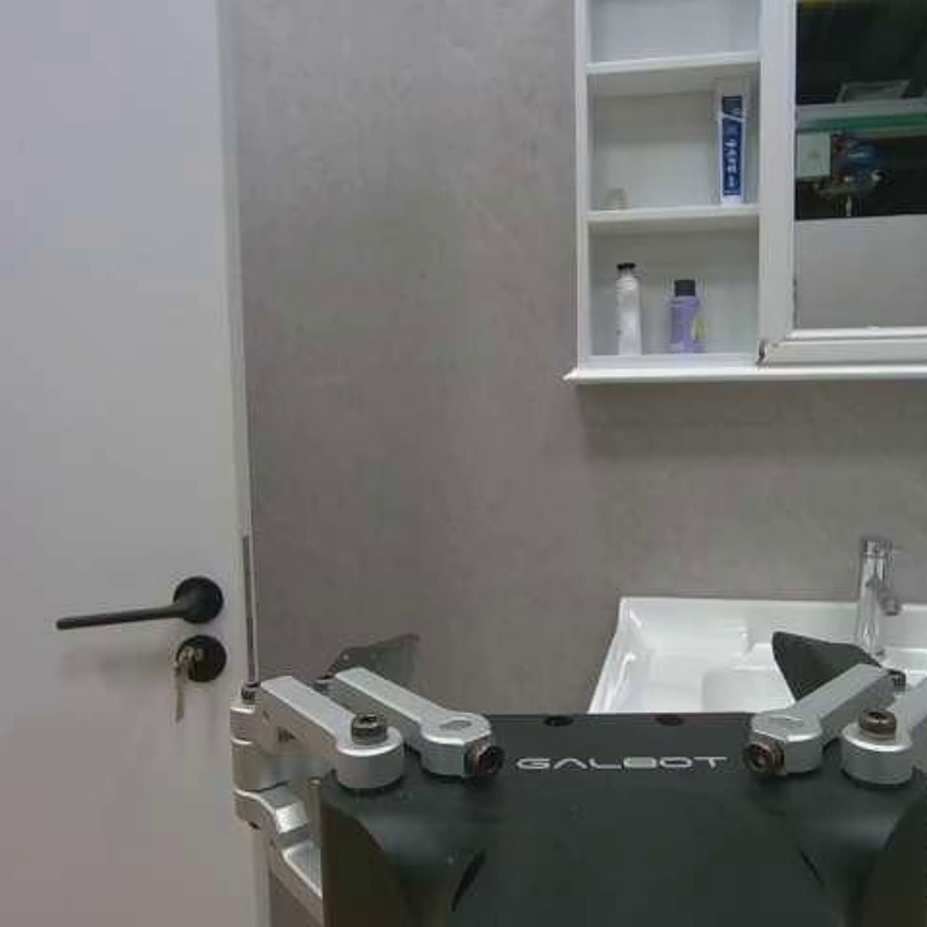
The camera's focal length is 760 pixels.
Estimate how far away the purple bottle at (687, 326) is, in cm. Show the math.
True size ≈ 11.4 cm
Endpoints: (687, 280), (687, 352)
Apparent size = 352 − 280 = 72 px
Distance from the camera = focal length × true size ÷ apparent size = 760 × 11.4 ÷ 72 = 120.3 cm
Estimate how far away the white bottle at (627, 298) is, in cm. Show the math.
True size ≈ 14.5 cm
Endpoints: (626, 263), (630, 354)
Apparent size = √((630 − 626)² + (354 − 263)²) = 91 px
Distance from the camera = focal length × true size ÷ apparent size = 760 × 14.5 ÷ 91 = 121.1 cm
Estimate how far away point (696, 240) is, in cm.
124.8
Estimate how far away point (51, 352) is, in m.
0.79
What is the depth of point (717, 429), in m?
1.27
